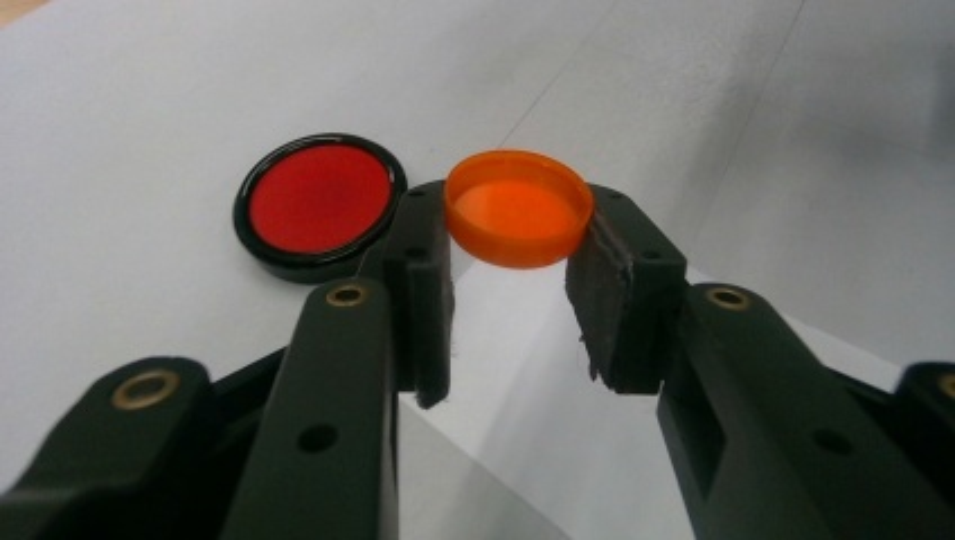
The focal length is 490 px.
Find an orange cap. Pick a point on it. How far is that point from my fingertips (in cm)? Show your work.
Where the fingertips would meet: pixel (499, 249), depth: about 10.8 cm
Orange cap: pixel (519, 208), depth: about 8.6 cm
Forward = object depth - fingertip depth = 8.6 - 10.8 = -2.2 cm
Right of the fingertips: about 0.3 cm
Down from the fingertips: about -0.6 cm
Total distance = sqrt(forward^2 + right^2 + down^2) = sqrt((-2.2)^2 + 0.3^2 + (-0.6)^2) = 2.3 cm
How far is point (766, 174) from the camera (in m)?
0.21
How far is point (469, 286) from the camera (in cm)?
18.5
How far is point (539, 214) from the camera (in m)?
0.08
